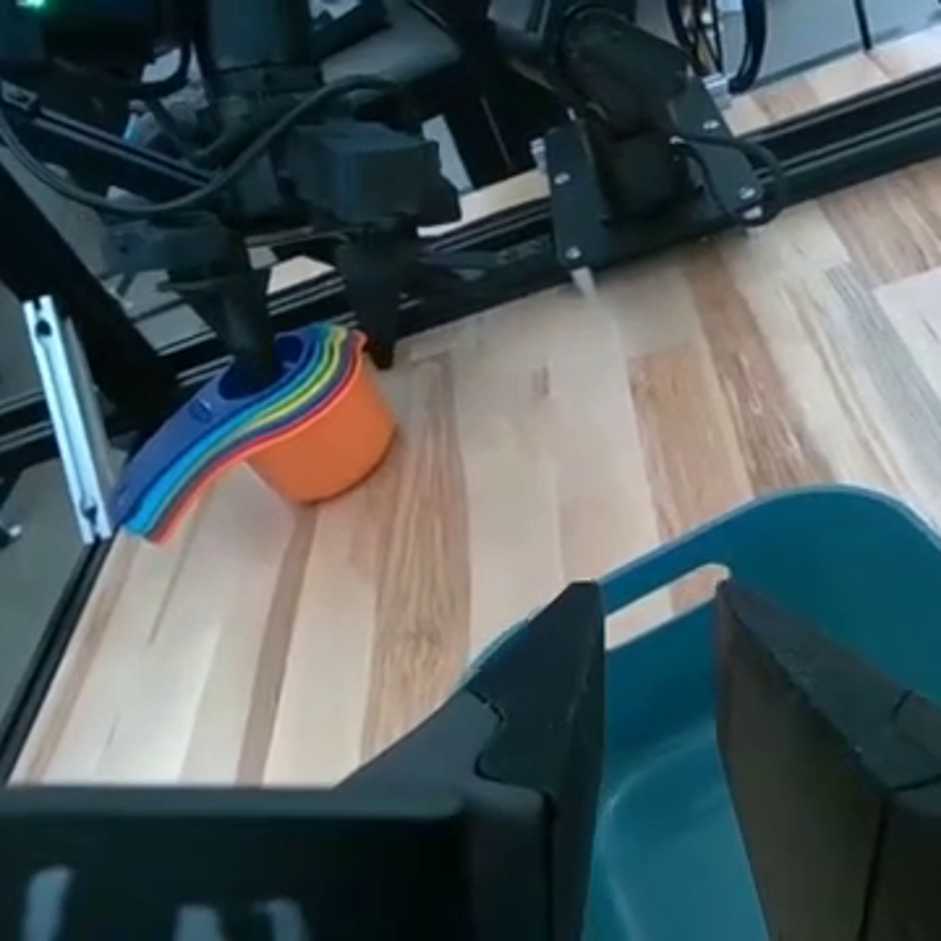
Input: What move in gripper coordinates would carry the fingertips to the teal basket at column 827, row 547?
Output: 0.064 m to the right / 0.055 m down / 0.139 m forward.
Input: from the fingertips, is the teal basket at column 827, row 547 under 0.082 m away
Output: No.
